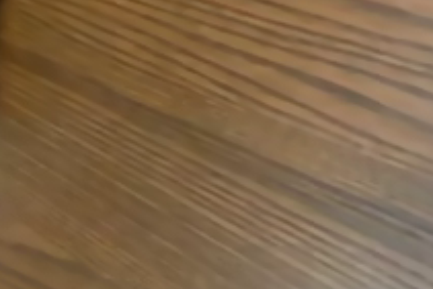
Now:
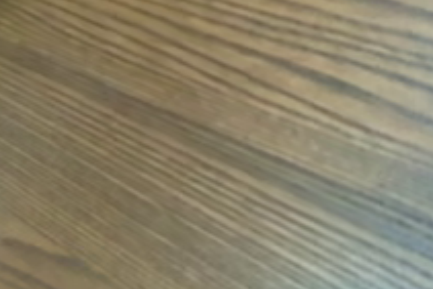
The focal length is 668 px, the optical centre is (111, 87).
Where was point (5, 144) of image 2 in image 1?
[13, 150]
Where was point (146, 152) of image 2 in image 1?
[155, 160]
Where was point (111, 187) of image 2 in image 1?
[120, 194]
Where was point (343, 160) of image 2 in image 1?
[353, 171]
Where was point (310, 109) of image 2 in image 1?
[321, 119]
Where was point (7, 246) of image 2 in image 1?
[14, 252]
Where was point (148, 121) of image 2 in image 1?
[158, 129]
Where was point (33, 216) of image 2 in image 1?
[41, 222]
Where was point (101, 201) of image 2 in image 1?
[109, 208]
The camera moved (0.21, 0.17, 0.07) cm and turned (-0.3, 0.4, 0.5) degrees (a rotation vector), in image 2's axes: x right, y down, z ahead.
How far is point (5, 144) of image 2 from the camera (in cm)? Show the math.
Match in image 1: (13, 150)
Lens distortion: small
Corrected for the turn = (13, 150) rotated by (0.3, -0.4, -0.5) degrees = (9, 147)
Disparity in x = 9 - 5 = 4 px, too small to triangulate
Estimated depth ≈ 35.0 cm
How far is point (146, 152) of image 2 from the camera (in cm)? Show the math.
Match in image 1: (155, 160)
Lens distortion: small
Corrected for the turn = (155, 160) rotated by (0.3, -0.4, -0.5) degrees = (151, 156)
Disparity in x = 151 - 146 = 5 px, too small to triangulate
Estimated depth ≈ 28.5 cm
